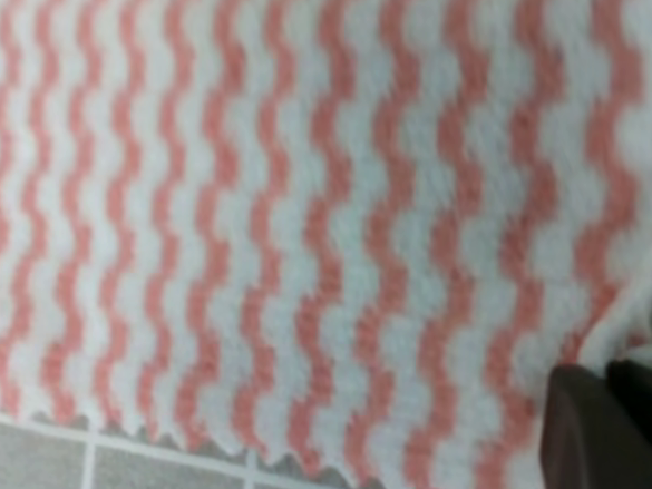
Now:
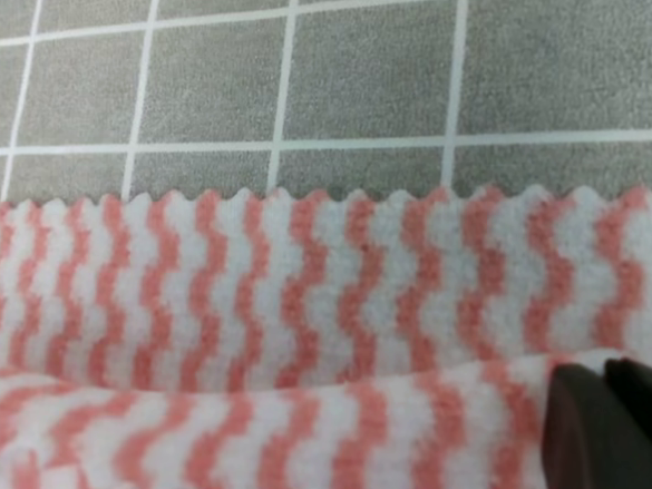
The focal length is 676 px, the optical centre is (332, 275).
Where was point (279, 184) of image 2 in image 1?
out of view
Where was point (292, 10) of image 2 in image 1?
out of view
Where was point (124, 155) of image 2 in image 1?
out of view
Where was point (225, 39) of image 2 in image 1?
out of view
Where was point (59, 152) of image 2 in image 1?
out of view
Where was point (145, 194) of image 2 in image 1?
out of view
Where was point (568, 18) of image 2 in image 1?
out of view
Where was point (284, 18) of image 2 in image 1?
out of view
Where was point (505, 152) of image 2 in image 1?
out of view
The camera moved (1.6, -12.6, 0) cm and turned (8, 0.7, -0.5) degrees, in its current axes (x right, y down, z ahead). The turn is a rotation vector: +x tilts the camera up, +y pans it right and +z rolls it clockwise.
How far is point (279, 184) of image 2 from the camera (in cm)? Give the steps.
Match in image 1: out of view, so can't triangulate
Depth ≈ 17.9 cm
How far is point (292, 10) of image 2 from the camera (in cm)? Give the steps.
Match in image 1: out of view, so can't triangulate
Depth ≈ 18.6 cm
